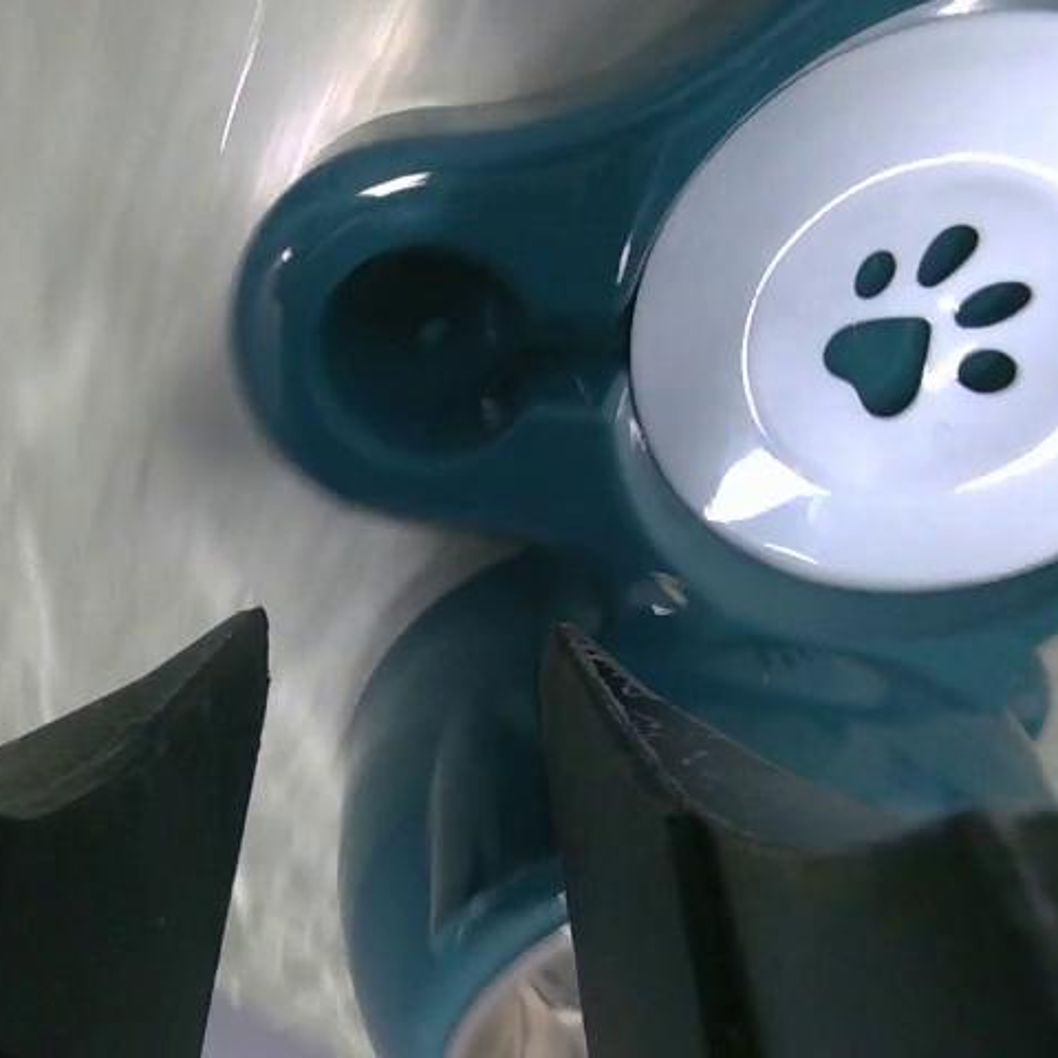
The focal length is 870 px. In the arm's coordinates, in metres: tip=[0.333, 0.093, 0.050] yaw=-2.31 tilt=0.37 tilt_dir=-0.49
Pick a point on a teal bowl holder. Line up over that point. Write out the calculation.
Teal bowl holder: at (466, 375)
Going straight down, the gripper lands at: (431, 526)
Error right in the image ≈ 0.008 m
Error up in the image ≈ 0.041 m
Image right, in the arm's axes = (cos(yaw), sin(yaw)) = (cos(-2.31), sin(-2.31)) = (-0.674, -0.739)
Image up, in the arm's axes = (-sin(yaw), cos(yaw)) = (0.739, -0.674)
Move = error right × image right + error up × image up = 0.008 × (-0.674, -0.739) + 0.041 × (0.739, -0.674) = (0.025, -0.034) m
Goal = tip + move = (0.333, 0.093) + (0.025, -0.034) = (0.358, 0.059) m
Length of the move = √(0.025² + (-0.034)²) = 0.042 m
Lined up before moving (within 0.02 m)? 0.042 ≥ 0.02, so no
